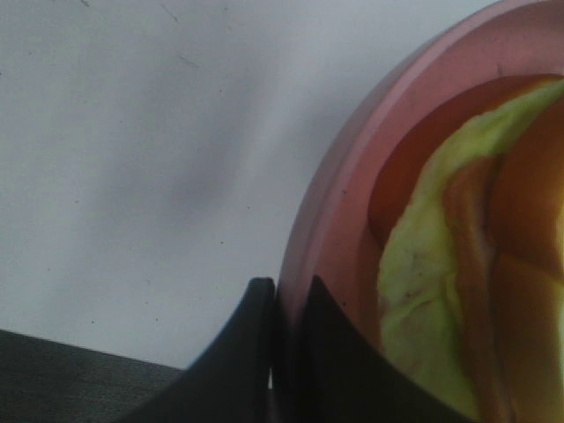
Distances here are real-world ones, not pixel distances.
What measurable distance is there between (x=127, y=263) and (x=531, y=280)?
0.655 feet

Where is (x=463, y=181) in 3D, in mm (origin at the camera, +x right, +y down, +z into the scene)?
(49, -3, 120)

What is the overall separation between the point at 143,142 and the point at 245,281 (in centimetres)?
10.7

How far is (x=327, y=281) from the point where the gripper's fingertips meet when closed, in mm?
16

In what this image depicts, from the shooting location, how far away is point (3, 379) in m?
0.22

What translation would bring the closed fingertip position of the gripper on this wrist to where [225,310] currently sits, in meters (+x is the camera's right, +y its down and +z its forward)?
(-0.036, 0.042, 0.156)

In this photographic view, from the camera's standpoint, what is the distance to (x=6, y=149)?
0.699 feet

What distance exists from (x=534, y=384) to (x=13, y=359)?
0.23m

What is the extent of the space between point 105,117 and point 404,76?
0.582 feet

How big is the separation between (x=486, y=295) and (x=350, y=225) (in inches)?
1.62

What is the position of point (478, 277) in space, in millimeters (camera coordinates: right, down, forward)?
(54, 23, 122)

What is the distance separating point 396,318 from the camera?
128 mm

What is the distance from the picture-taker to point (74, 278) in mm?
233

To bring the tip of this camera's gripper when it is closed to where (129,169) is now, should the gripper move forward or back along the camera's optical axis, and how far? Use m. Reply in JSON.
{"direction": "forward", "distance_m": 0.120}

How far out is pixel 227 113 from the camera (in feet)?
0.87

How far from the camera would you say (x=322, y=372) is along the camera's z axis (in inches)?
2.88

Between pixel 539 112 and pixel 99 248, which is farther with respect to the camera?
pixel 99 248

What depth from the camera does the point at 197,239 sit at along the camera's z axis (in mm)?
263

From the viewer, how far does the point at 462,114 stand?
0.12 metres

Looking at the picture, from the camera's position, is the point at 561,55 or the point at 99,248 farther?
the point at 99,248

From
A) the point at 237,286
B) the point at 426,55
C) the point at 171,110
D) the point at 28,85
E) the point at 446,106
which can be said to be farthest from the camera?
the point at 237,286

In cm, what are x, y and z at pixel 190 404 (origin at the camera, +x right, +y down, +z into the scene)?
(-1.3, 3.0, 6.3)

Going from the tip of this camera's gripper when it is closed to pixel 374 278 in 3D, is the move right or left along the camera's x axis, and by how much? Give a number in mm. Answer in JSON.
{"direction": "right", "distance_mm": 27}

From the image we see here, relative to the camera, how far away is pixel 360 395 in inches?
2.59

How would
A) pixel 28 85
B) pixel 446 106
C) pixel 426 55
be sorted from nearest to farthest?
1. pixel 426 55
2. pixel 446 106
3. pixel 28 85

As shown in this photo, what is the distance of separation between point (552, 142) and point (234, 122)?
0.18 meters

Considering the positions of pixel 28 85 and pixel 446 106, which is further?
pixel 28 85
